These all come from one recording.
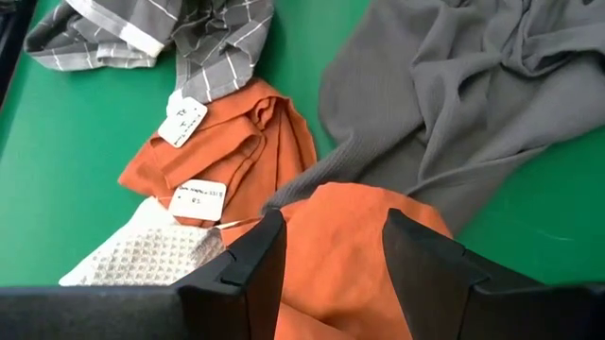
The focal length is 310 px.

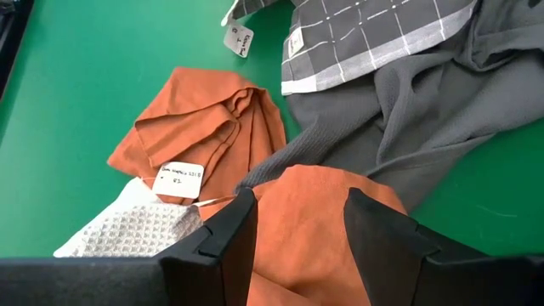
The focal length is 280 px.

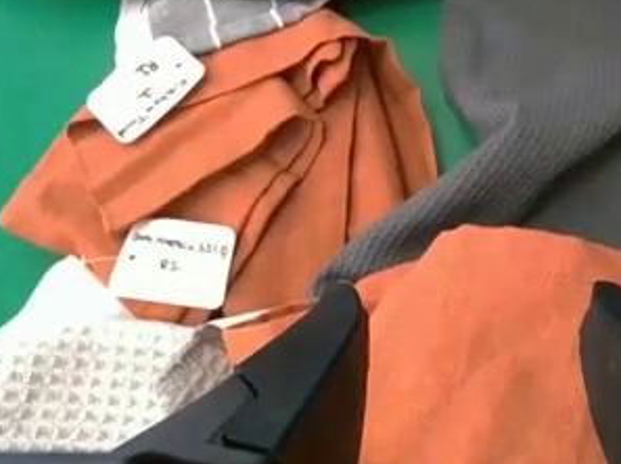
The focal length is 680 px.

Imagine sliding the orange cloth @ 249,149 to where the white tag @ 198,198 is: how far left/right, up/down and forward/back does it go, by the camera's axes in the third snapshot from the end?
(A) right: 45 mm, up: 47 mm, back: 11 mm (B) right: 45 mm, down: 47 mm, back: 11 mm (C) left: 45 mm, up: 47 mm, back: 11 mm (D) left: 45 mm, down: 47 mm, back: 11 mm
(D) left: 45 mm, down: 47 mm, back: 11 mm
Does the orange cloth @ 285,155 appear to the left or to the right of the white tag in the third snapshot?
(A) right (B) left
(A) right
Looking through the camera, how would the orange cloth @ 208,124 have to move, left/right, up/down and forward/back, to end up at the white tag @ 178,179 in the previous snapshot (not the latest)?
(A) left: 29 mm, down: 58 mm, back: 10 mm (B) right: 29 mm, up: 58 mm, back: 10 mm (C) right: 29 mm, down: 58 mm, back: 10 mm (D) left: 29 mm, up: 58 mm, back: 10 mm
(A) left: 29 mm, down: 58 mm, back: 10 mm
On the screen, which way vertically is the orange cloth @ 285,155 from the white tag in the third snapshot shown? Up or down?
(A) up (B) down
(A) up
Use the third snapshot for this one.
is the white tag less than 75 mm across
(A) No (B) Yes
(B) Yes
